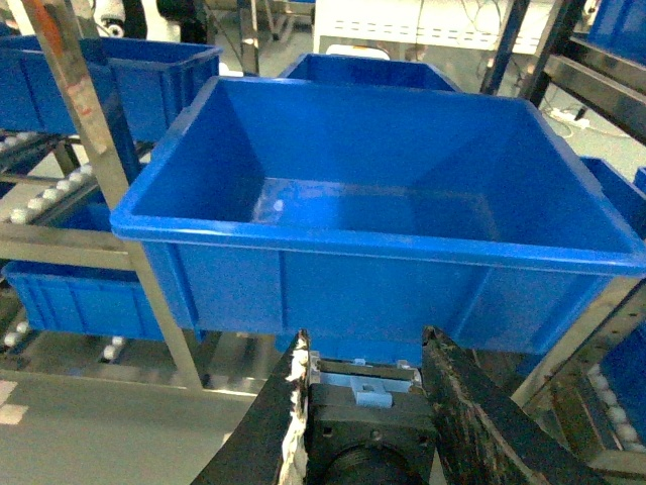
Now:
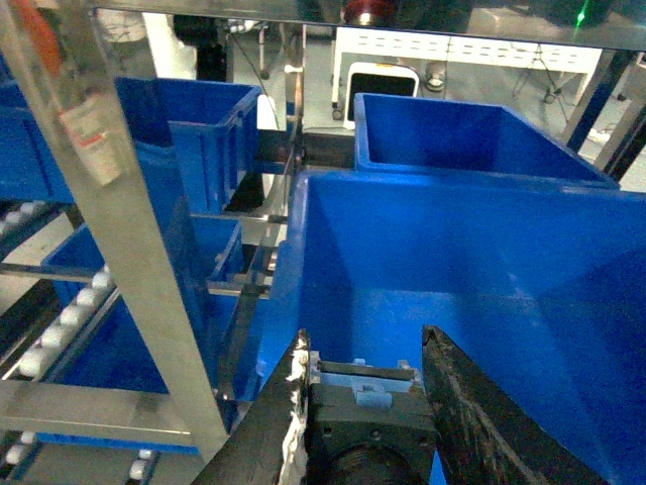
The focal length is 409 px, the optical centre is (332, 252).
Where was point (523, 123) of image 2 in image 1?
[437, 75]
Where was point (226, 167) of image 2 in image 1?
[183, 102]
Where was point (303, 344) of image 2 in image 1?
on the gripper
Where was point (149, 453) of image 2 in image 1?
[121, 341]
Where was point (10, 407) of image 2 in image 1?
[4, 235]
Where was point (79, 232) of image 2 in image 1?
hidden
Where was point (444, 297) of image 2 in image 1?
[335, 184]
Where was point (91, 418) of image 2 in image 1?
[60, 242]
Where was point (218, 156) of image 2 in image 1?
[174, 90]
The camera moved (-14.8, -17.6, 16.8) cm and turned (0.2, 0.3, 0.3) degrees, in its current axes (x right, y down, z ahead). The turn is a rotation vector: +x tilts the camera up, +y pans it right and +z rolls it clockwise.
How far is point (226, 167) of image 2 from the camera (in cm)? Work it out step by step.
Match in image 1: (183, 102)
Lens distortion: small
With the camera's turn undone = (183, 102) rotated by (-0.2, -0.3, -0.3) degrees = (180, 104)
Shift in y = 104 - 167 = -63 px
Pixels from centre = 104 - 252 = -148 px
Depth = (focal length * move down - pixels from centre * move ahead) / shift = (409 * (-17.6) - (-148) * 16.8) / (-63) = (-7198.4 - (-2486.4)) / (-63) = -4712 / (-63) = 74.8 cm
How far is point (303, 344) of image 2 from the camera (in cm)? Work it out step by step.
Match in image 1: it moves with the camera, so can't triangulate
Estimated depth: about 8.2 cm
